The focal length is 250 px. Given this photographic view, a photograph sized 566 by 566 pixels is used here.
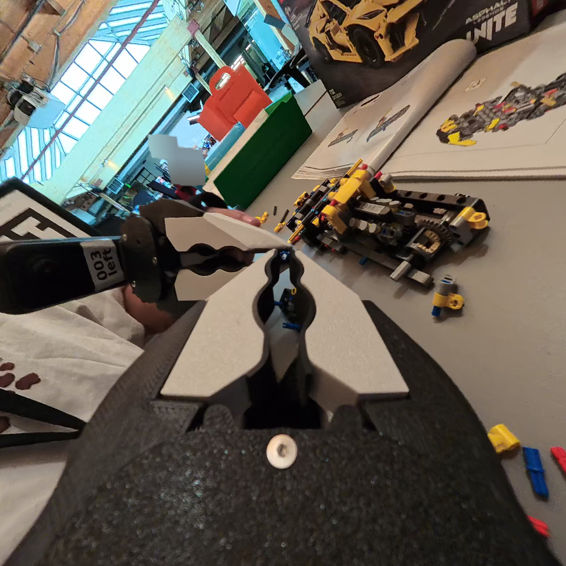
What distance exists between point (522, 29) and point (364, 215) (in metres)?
0.29

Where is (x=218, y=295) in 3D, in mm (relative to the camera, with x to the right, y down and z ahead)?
(-25, 5, 99)

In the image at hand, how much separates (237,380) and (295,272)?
0.07m

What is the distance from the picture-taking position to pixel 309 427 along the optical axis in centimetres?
18.2

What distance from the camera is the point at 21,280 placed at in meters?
0.15

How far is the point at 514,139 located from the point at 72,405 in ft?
1.41

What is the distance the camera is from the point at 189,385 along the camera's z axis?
67 mm

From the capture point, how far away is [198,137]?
4.66 meters

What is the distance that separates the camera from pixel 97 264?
0.20 m

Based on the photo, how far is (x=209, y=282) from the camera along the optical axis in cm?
17.6

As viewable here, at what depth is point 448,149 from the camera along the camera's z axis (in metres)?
0.24

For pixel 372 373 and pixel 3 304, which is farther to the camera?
pixel 3 304

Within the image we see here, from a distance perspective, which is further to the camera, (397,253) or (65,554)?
(397,253)

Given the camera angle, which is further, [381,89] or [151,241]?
[381,89]

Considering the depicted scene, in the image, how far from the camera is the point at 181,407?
0.06 meters

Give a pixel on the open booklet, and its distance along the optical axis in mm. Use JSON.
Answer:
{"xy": [472, 126], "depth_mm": 236}

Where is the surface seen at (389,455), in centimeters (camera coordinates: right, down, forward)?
(2.1, 3.4, 4.9)

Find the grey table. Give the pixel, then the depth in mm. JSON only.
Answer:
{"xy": [521, 352], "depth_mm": 126}

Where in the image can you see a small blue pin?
(283, 255)

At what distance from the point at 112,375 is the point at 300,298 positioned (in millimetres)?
260
